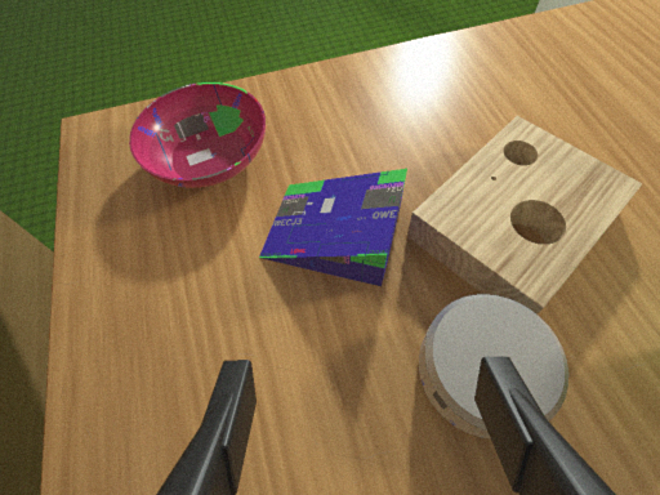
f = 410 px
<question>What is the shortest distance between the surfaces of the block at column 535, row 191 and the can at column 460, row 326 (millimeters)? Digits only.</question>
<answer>5</answer>
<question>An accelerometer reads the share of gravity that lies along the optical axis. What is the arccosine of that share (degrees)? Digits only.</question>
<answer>30</answer>
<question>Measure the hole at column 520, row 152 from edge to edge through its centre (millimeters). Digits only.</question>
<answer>27</answer>
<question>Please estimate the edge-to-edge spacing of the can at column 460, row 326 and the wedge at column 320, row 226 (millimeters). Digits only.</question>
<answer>47</answer>
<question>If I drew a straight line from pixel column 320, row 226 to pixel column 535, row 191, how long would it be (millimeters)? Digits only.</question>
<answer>165</answer>
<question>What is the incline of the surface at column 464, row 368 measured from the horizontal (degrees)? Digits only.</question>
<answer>0</answer>
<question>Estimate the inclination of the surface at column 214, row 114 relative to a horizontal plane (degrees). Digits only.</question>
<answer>44</answer>
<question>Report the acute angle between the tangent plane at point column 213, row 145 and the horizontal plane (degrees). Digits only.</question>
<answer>0</answer>
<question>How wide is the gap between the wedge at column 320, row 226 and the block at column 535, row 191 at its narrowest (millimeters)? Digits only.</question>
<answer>10</answer>
